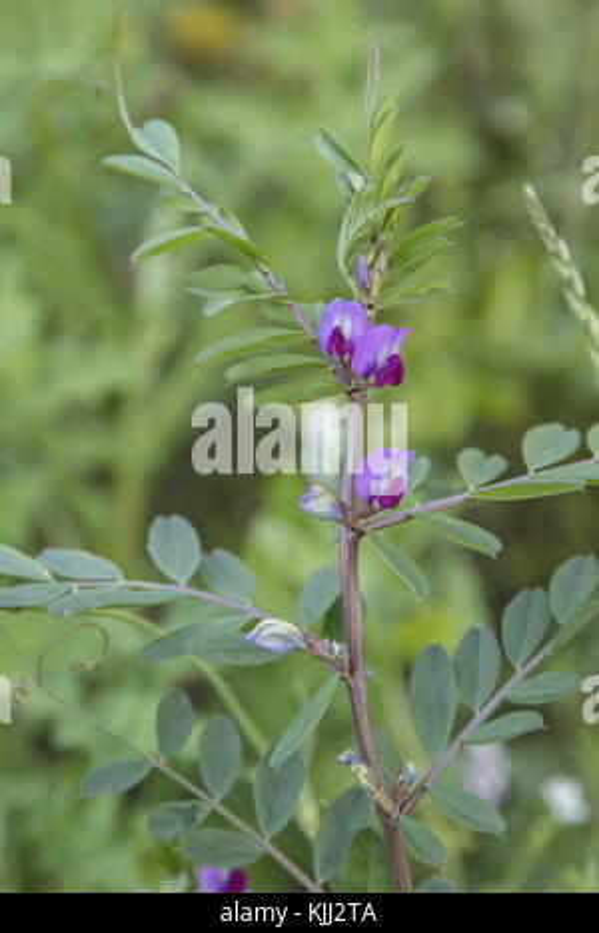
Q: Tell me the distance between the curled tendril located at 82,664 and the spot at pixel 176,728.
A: 2.8 centimetres
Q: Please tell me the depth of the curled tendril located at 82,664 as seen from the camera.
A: 43.1 centimetres
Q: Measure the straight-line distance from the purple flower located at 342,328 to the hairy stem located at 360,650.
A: 6.2 centimetres
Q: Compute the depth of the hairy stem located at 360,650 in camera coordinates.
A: 39.8 centimetres
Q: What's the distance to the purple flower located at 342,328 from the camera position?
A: 39.2 centimetres
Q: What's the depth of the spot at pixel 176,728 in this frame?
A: 44.5 centimetres
